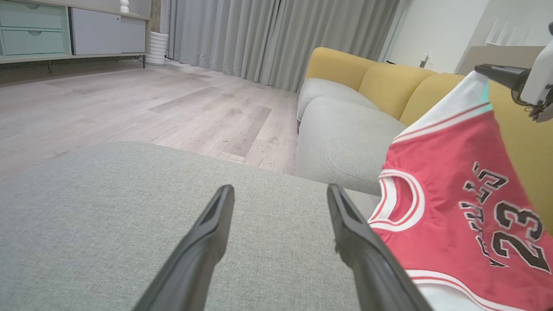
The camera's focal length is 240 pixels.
lens-to-pixel <57, 99> distance ... 1.36 metres.
lens-to-pixel <259, 36> distance ... 3.34 metres.
lens-to-pixel <483, 143> distance ... 0.32 metres.
lens-to-pixel <295, 17> distance ... 3.22 metres.
lens-to-pixel <470, 38> distance ... 1.52 metres.
lens-to-pixel <126, 64> distance ... 2.57 metres.
camera range to pixel <104, 156> ... 0.34 metres.
